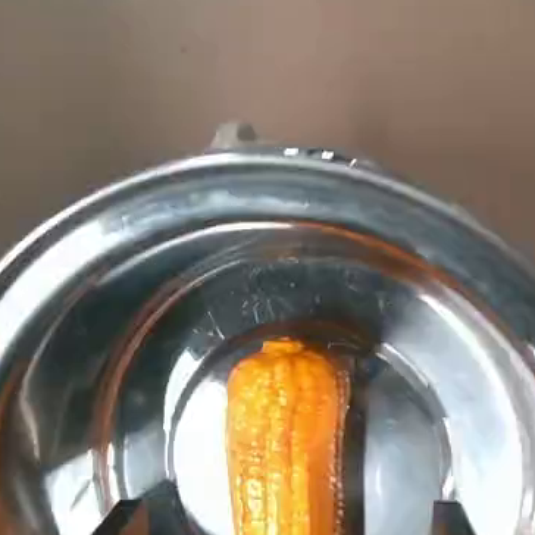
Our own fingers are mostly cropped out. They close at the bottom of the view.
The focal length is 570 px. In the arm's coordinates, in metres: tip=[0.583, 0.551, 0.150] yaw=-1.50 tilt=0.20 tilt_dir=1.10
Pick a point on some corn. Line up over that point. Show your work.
Corn: at (285, 460)
Going straight down, the gripper lands at: (329, 456)
Error right in the picture ≈ -0.015 m
Error up in the picture ≈ 0.000 m
Picture right, in the arm's axes = (cos(yaw), sin(yaw)) = (cos(-1.50), sin(-1.50)) = (0.071, -0.997)
Picture up, in the arm's axes = (-sin(yaw), cos(yaw)) = (0.997, 0.071)
Move = error right × picture right + error up × picture up = -0.015 × (0.071, -0.997) + 0.000 × (0.997, 0.071) = (-0.001, 0.015) m
Target = tip + move = (0.583, 0.551) + (-0.001, 0.015) = (0.582, 0.566) m
Length of the move = √((-0.001)² + 0.015²) = 0.015 m
Lined up already (within 0.02 m)? 0.015 < 0.02, so yes
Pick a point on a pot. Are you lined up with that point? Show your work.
Pot: at (44, 341)
Going straight down, the gripper lands at: (329, 456)
Error right in the picture ≈ -0.097 m
Error up in the picture ≈ 0.045 m
Picture right, in the arm's axes = (cos(yaw), sin(yaw)) = (cos(-1.50), sin(-1.50)) = (0.071, -0.997)
Picture up, in the arm's axes = (-sin(yaw), cos(yaw)) = (0.997, 0.071)
Move = error right × picture right + error up × picture up = -0.097 × (0.071, -0.997) + 0.045 × (0.997, 0.071) = (0.038, 0.100) m
Target = tip + move = (0.583, 0.551) + (0.038, 0.100) = (0.621, 0.651) m
Length of the move = √(0.038² + 0.100²) = 0.107 m
Lined up (within 0.02 m)? 0.107 ≥ 0.02, so no
